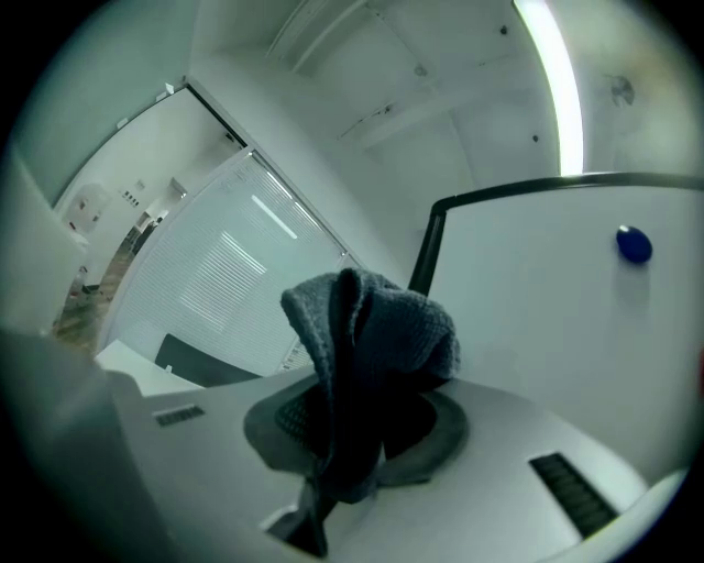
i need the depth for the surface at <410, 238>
101.5 inches
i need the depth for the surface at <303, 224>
54.2 inches
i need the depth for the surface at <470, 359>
3.1 inches
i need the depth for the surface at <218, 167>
33.3 inches
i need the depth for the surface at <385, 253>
85.3 inches
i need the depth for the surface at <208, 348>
35.1 inches
